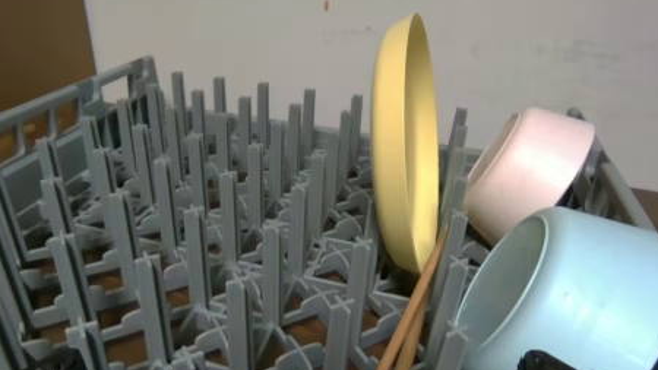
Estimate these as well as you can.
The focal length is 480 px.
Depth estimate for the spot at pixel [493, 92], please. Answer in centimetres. 56.5cm
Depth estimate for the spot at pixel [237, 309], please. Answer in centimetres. 23.6cm
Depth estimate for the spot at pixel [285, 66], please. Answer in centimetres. 61.6cm
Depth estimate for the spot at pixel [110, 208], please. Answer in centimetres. 29.9cm
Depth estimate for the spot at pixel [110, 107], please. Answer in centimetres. 51.3cm
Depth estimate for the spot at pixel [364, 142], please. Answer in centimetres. 56.3cm
